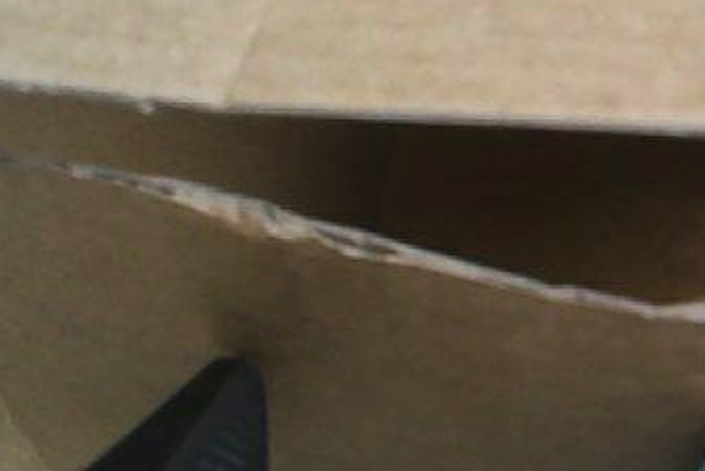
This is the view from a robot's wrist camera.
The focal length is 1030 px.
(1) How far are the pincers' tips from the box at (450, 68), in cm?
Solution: approx. 5.2 cm
